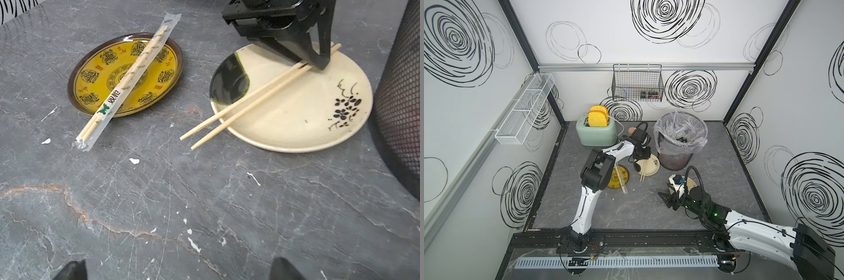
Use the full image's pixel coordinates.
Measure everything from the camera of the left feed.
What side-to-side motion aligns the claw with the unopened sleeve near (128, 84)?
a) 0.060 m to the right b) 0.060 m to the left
b
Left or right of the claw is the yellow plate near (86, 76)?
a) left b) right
a
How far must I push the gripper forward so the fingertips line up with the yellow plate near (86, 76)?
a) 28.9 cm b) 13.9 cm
a
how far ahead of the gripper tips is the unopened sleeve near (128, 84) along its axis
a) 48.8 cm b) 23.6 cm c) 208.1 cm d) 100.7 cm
b
